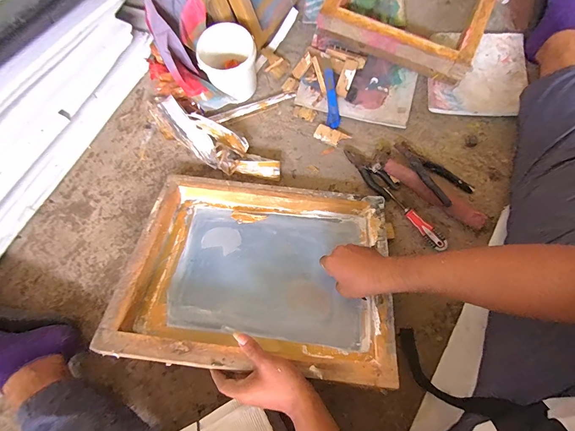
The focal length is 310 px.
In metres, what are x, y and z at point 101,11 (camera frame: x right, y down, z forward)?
(-0.360, -0.394, 0.602)

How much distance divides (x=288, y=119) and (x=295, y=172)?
0.445 feet

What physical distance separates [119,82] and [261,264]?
0.542m

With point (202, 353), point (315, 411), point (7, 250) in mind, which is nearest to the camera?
point (315, 411)

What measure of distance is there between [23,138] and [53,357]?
413 mm

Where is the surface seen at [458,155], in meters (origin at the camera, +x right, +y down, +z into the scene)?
(0.389, -0.137, 0.711)

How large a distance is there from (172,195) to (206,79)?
0.926 ft

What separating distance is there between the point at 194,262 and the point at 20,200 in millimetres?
393

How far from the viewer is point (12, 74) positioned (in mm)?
533

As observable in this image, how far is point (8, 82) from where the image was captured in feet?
1.751

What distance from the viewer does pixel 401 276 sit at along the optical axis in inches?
17.50

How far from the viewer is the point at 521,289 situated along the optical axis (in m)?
0.362

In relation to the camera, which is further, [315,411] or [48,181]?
[48,181]

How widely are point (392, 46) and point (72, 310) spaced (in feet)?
2.877

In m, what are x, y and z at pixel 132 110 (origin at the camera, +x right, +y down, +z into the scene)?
(-0.368, -0.250, 0.738)

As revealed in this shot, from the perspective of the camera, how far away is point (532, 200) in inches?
21.15

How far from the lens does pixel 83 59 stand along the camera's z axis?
649 mm

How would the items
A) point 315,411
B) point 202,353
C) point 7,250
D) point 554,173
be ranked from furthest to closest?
point 7,250
point 554,173
point 202,353
point 315,411

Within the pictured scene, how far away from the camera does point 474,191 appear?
2.229ft

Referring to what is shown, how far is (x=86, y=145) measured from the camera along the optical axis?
0.708 metres

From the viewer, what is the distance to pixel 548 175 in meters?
0.519

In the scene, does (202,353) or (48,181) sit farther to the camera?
(48,181)

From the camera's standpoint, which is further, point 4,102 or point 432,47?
point 432,47
